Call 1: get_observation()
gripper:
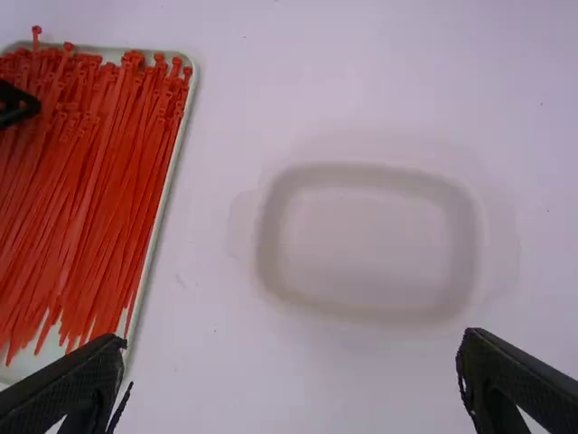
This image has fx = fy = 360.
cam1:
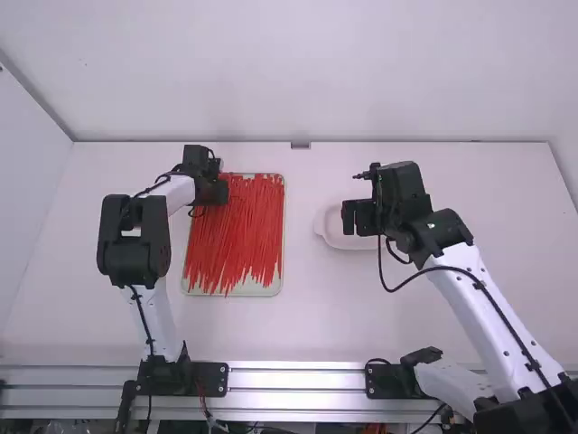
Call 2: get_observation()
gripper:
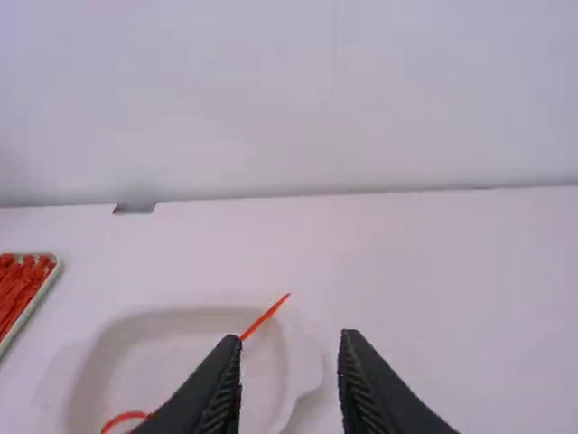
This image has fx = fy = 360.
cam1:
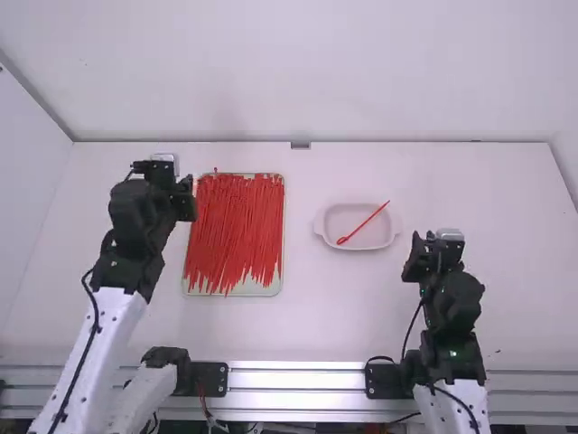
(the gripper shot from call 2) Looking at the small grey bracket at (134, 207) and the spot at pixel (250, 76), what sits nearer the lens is the spot at pixel (250, 76).
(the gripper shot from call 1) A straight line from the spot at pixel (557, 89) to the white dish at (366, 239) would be 23.9 cm long.
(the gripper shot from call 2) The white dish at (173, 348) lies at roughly 35.9 cm from the camera.
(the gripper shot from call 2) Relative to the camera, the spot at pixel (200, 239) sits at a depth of 50.2 cm.
